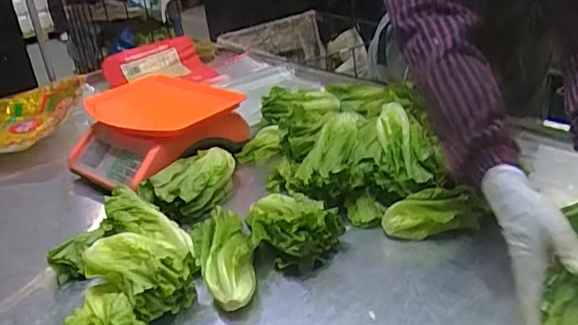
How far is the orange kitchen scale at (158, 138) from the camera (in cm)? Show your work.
Edges: (67, 159), (246, 98)
Actual span ≈ 37.7 cm
Span in pixels = √((246 − 67)² + (159 − 98)²) = 189 px
Focal length ≈ 540 px
Depth = focal length × actual span ÷ span in pixels = 540 × 37.7 ÷ 189 = 107.7 cm
